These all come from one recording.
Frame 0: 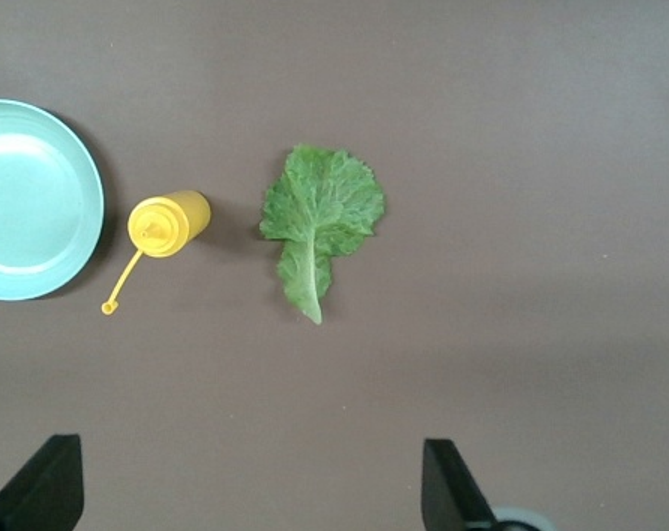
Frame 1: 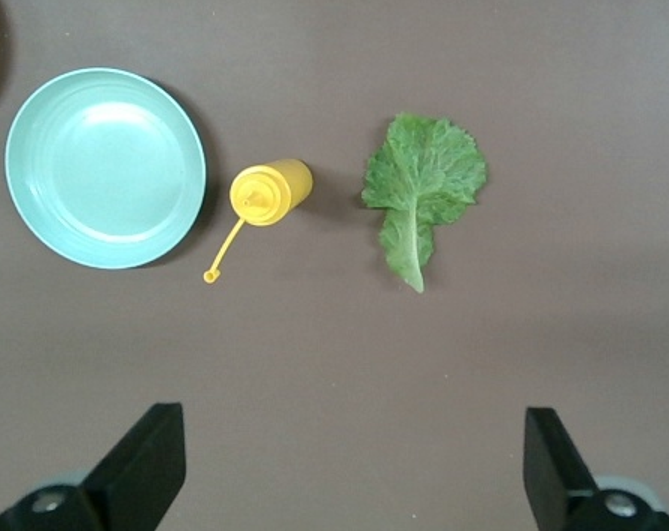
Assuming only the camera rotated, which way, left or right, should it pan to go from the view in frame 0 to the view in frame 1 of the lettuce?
Left.
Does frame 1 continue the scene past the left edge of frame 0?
Yes.
